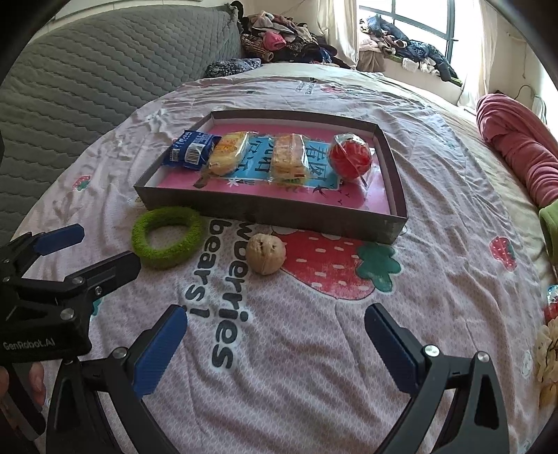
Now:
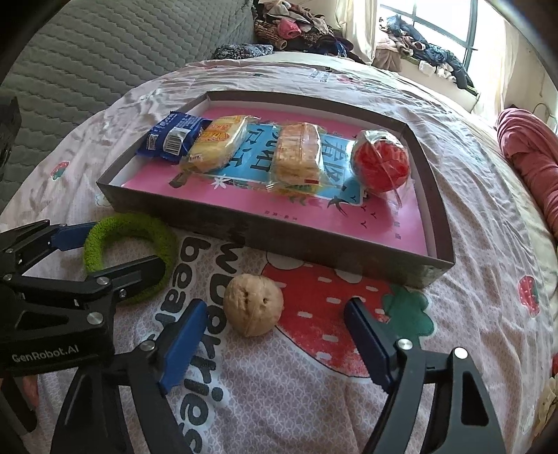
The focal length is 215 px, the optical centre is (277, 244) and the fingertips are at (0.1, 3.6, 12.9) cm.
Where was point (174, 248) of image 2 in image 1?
[203, 228]
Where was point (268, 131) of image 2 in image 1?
[265, 142]
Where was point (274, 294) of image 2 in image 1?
[279, 243]
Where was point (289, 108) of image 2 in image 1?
[280, 122]
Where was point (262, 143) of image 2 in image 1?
[261, 151]
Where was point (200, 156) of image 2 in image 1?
[217, 164]
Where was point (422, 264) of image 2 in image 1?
[383, 220]
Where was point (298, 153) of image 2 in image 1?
[289, 156]
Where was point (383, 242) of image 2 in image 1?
[354, 208]
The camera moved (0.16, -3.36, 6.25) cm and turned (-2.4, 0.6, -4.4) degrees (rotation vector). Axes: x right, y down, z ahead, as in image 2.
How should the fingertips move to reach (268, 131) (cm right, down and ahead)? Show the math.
Match in image 1: (265, 142)
Lens distortion: too large to triangulate
Depth by eye: about 23.0 cm
Right of the camera: about -1.1 cm
Down from the camera: about -13.3 cm
From the fingertips = (right, down, depth) - fingertips = (-1.1, -13.3, 23.0) - (0.1, 3.6, 12.9) = (-1.2, -16.9, 10.1) cm
If I closed now, would that point be between the fingertips? no
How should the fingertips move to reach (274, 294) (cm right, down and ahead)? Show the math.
Match in image 1: (279, 243)
Lens distortion: small
With the camera's turn undone = (279, 243) rotated by (2.4, -0.6, 4.4) degrees = (277, 234)
Shift in y = 234 - 294 = -60 px
Pixels from centre = 234 - 244 = -10 px
Depth = (focal length * move down - pixels from centre * move ahead) / shift = (215 * (-3.36) - (-10) * 6.25) / (-60) = (-722.4 - (-62.5)) / (-60) = -659.9 / (-60) = 11.0 cm
Right of the camera = (x - centre x) * depth / focal length = (274 - 277) * 11.0 / 215 = -0.2 cm
Down from the camera = (y - centre y) * depth / focal length = (294 - 244) * 11.0 / 215 = 2.6 cm
From the fingertips = (right, down, depth) - fingertips = (-0.2, 2.6, 11.0) - (0.1, 3.6, 12.9) = (-0.3, -1.0, -1.9) cm
If I closed now, would that point be between the fingertips? maybe
